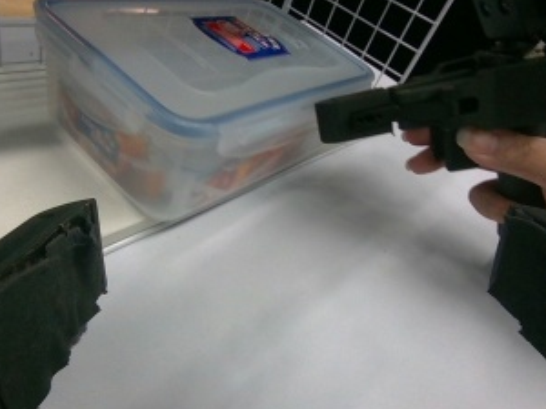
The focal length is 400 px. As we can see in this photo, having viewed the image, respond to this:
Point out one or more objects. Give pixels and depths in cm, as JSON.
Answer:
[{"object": "container", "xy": [193, 84], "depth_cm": 19.5}]

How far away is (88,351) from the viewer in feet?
0.53

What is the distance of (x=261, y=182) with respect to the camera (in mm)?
284

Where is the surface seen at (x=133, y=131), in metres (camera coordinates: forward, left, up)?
(0.184, 0.066, 0.034)

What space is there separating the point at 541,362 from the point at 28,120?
348 millimetres

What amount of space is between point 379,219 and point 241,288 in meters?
0.14

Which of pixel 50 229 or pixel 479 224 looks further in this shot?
pixel 479 224

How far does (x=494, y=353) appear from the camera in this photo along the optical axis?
24.6cm

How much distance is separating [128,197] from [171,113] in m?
0.06

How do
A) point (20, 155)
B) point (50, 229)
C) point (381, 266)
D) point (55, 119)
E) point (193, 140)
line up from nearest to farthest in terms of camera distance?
point (50, 229) < point (193, 140) < point (20, 155) < point (55, 119) < point (381, 266)

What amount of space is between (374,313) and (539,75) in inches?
5.83

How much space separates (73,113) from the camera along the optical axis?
0.21 meters

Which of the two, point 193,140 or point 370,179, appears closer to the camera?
point 193,140

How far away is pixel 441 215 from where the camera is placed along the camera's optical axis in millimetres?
341

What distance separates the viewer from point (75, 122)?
21.6 centimetres

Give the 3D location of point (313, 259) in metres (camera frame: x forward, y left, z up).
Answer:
(0.249, -0.025, -0.034)

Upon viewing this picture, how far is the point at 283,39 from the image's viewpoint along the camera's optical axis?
10.68 inches

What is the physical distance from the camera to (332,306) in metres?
0.23
